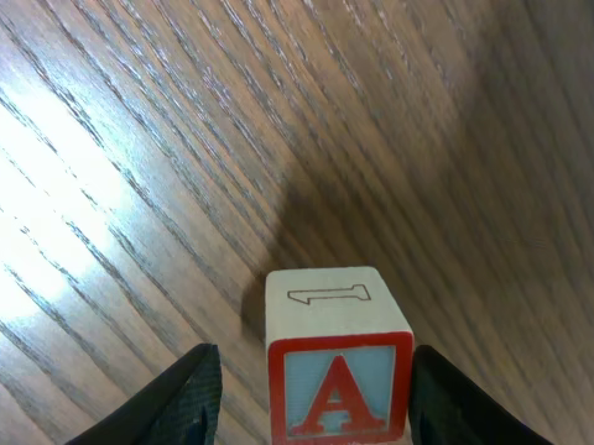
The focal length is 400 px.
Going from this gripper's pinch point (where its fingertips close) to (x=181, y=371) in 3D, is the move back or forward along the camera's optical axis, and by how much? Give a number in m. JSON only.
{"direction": "back", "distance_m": 0.018}

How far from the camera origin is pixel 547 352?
12.7 cm

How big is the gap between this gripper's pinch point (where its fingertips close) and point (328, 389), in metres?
0.013

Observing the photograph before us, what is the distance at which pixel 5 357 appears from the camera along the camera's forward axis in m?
0.110

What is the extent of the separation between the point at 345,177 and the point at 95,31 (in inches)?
2.53

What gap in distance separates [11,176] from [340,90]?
0.259 ft

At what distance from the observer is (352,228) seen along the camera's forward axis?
0.106 m

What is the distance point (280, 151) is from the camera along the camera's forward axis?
0.321 feet

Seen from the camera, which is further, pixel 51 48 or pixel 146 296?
pixel 146 296

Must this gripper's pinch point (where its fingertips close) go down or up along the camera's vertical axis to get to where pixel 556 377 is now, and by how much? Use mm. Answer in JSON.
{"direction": "down", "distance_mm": 18}

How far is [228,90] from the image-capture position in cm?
9.2

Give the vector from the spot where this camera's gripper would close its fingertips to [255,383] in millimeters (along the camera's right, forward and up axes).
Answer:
(-15, 25, -14)

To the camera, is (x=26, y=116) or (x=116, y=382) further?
(x=116, y=382)

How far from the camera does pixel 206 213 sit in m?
0.101

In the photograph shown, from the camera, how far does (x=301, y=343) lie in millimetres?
80

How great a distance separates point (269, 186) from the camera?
10.0 cm

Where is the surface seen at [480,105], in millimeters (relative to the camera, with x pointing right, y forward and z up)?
(46, 98, 29)

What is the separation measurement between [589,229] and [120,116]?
0.424ft

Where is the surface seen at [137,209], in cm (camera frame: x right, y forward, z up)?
(-3.9, 10.0, 0.3)

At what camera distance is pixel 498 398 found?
13.1cm

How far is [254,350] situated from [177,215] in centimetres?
4.5

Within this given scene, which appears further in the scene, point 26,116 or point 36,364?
point 36,364

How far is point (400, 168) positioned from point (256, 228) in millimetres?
40

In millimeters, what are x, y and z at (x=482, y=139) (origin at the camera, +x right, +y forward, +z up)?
(47, 101, 21)
